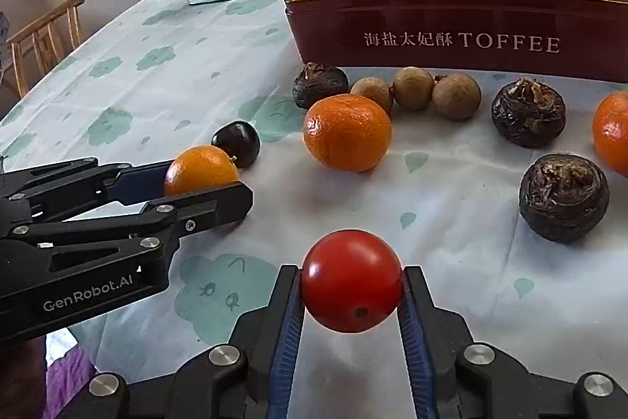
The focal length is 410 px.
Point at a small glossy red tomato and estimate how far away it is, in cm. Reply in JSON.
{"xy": [350, 272], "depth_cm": 10.6}
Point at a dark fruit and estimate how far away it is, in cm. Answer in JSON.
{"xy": [565, 195], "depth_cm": 13.5}
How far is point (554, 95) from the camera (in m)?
0.176
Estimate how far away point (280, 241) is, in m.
0.180
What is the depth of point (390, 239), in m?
0.166
